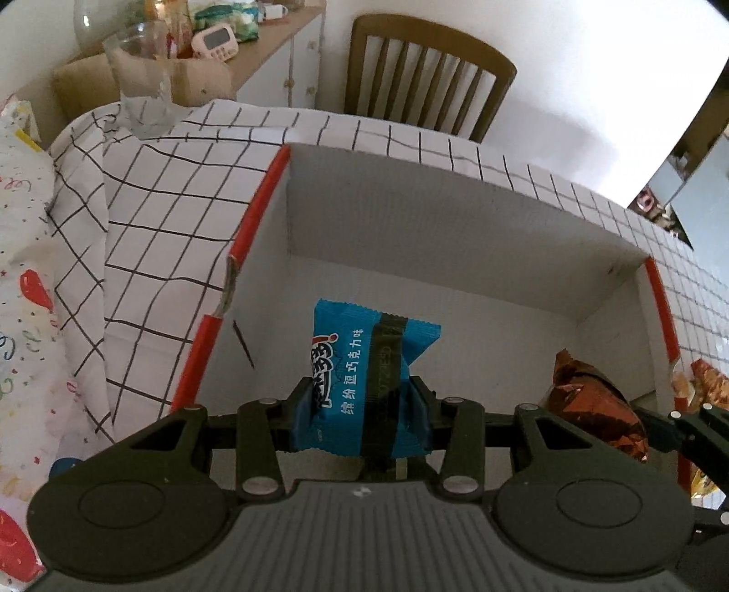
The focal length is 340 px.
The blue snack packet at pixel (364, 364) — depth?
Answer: 13.0 cm.
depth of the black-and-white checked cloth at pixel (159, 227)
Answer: 25.4 cm.
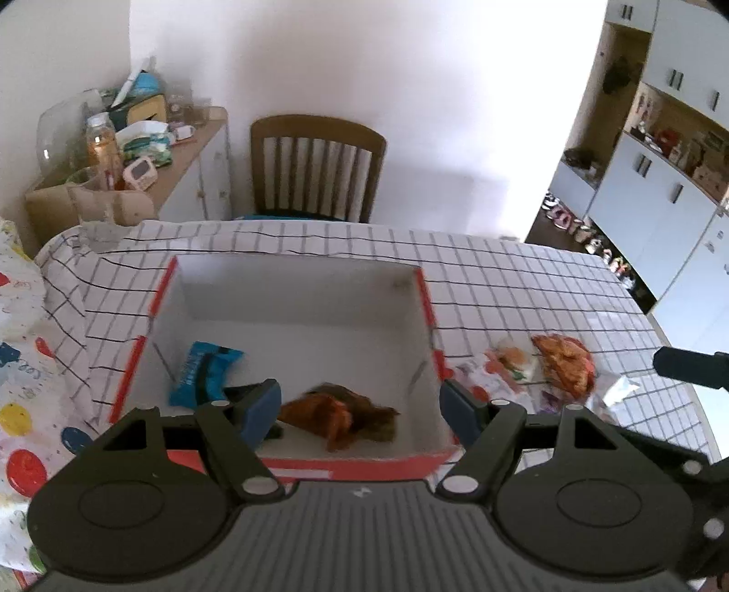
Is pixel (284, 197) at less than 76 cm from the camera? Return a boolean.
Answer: False
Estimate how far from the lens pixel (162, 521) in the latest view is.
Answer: 4.4 cm.
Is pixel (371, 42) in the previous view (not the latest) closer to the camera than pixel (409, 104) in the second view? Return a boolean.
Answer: True
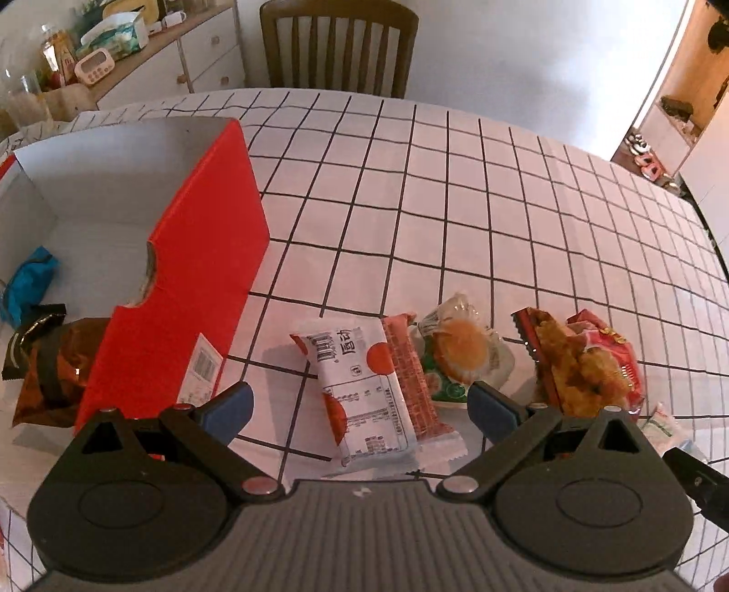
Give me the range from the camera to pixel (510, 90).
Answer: 77.8 cm.
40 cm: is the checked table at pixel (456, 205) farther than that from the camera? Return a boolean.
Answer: False
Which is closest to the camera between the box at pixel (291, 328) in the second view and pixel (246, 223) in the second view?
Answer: The box at pixel (291, 328) in the second view.
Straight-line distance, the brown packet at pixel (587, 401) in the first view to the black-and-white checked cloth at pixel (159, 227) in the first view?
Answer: 32.2 cm.
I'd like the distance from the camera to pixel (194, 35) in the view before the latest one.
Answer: 69.0 cm.
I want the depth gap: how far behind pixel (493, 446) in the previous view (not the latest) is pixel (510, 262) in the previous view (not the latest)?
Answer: 50.8 cm.
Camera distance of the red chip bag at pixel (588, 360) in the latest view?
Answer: 14.0 cm.
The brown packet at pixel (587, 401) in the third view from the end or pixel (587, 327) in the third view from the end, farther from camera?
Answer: Pixel (587, 327) in the third view from the end.
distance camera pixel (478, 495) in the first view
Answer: 5.5 cm.
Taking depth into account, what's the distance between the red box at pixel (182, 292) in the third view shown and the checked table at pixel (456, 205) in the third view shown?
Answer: 21.4 cm.
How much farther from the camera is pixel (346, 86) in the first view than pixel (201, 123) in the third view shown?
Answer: 69.6 cm.
